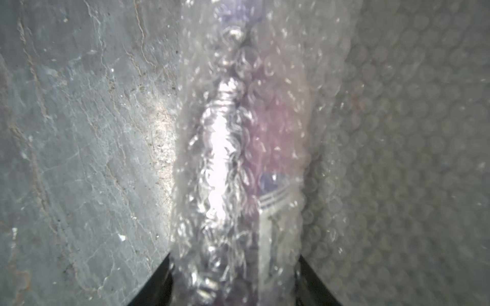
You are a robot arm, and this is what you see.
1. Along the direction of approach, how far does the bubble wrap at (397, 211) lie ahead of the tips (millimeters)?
18
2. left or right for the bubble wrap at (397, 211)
right
